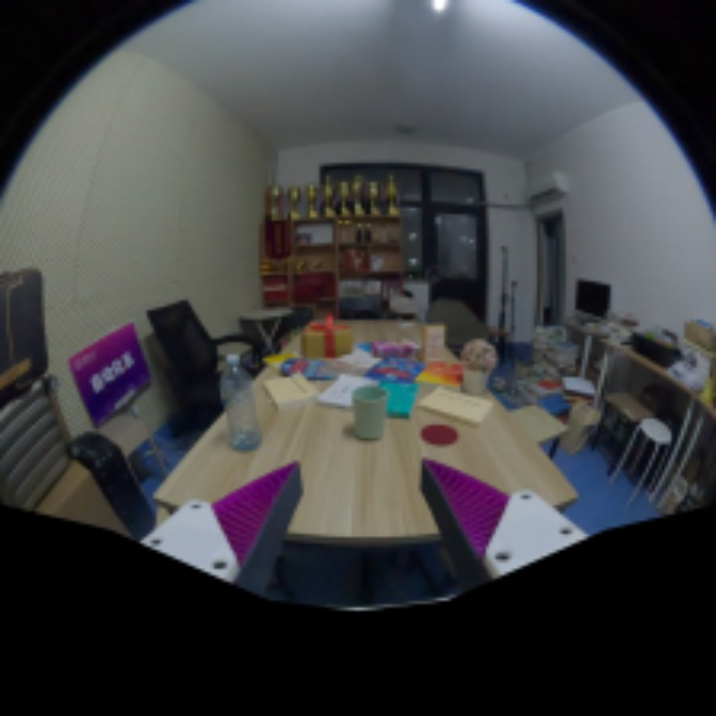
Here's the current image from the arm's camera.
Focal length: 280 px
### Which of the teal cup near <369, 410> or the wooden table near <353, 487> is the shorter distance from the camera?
wooden table

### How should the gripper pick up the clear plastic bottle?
Grip it gently around the middle, keeping it upright and not squeezing hard.

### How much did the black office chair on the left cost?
Can't tell its price from the photo.

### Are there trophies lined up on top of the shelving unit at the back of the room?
Yes, a row of gold-coloured ones.

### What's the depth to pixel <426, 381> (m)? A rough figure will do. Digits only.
0.9

